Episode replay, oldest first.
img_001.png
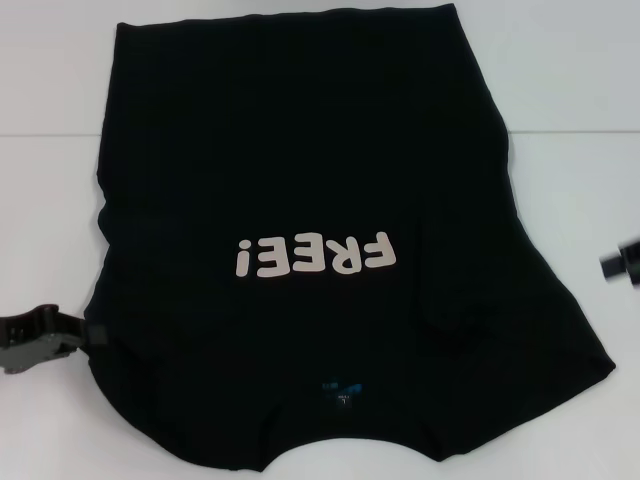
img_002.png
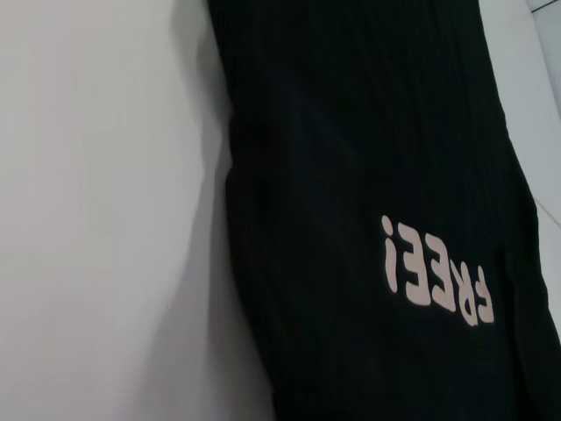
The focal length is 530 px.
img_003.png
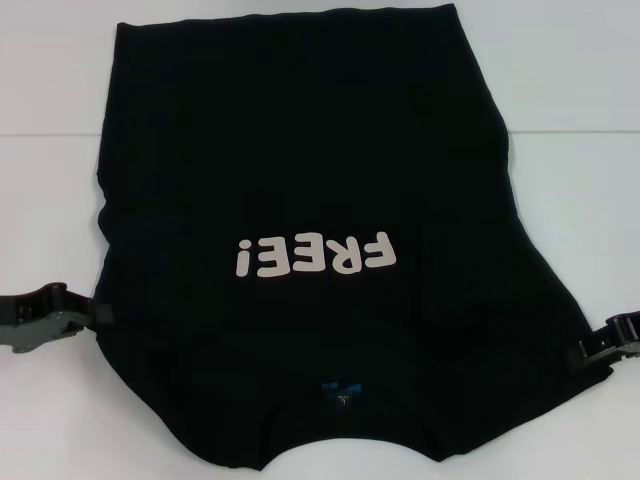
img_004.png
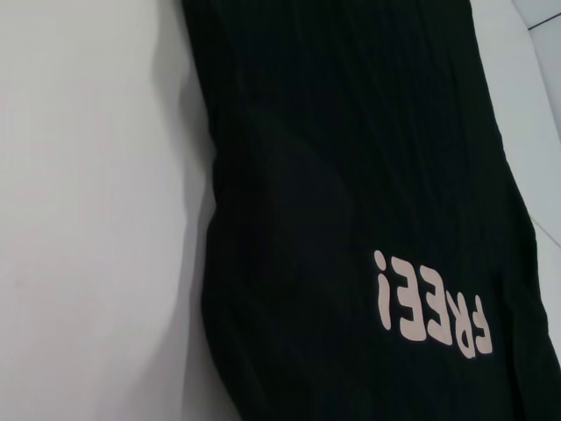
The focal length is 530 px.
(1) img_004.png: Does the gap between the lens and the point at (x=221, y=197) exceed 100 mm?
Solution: Yes
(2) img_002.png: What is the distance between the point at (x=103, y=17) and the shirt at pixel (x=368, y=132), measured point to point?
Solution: Straight line: 202 mm.
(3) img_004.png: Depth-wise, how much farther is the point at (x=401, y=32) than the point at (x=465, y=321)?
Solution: It's 86 mm deeper.
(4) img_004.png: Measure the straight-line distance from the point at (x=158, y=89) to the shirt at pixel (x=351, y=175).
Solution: I'd say 150 mm.
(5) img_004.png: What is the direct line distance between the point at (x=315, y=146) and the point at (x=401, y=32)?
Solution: About 239 mm.
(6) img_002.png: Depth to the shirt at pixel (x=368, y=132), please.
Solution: About 365 mm from the camera.
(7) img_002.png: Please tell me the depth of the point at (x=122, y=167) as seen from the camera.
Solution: The depth is 198 mm.
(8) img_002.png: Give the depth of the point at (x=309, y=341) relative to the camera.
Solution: Looks like 236 mm.
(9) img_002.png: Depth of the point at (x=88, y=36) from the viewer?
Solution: About 204 mm.
